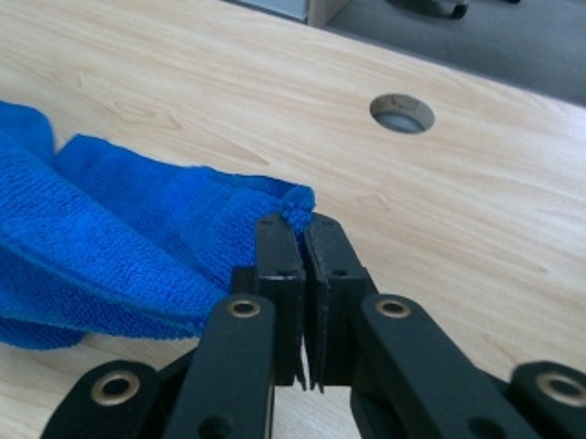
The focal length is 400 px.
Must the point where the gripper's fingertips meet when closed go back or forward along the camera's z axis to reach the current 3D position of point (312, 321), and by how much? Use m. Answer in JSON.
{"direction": "back", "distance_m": 0.029}

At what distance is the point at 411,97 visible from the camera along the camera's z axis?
0.328m

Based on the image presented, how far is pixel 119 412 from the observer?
0.050 m

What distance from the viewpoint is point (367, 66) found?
351 mm

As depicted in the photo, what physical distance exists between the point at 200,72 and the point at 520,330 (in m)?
0.288

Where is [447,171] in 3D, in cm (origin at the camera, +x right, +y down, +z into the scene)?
(10.4, -3.3, 27.9)

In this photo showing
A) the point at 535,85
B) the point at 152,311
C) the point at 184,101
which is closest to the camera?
the point at 152,311

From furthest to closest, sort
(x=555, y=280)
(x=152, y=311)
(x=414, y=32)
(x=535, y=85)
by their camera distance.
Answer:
(x=414, y=32), (x=535, y=85), (x=555, y=280), (x=152, y=311)

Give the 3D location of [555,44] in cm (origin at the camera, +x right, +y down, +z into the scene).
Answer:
(98.7, -66.1, 158.5)

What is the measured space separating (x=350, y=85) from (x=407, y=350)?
0.303 metres

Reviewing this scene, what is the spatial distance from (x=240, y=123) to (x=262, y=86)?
4.9 centimetres

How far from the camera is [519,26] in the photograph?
5.454 ft

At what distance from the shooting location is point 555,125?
12.59 inches

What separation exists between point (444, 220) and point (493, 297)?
53 mm

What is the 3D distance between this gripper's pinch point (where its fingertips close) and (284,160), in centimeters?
16.6

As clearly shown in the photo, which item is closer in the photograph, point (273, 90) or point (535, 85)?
point (273, 90)

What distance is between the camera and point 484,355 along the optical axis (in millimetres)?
201

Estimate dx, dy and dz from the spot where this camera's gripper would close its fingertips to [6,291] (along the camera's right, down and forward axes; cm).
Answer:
(-9.3, 1.5, 1.0)

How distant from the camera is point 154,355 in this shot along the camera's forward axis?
183 mm

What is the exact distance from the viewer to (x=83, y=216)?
0.122m

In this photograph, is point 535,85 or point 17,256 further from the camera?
point 535,85

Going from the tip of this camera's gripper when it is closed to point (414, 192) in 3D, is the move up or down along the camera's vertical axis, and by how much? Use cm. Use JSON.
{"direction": "up", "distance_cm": 2.6}

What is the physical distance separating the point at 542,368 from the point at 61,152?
0.274 m

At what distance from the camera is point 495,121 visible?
317 millimetres

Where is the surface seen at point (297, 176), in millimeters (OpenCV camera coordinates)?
(2, -28, 263)

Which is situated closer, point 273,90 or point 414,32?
point 273,90
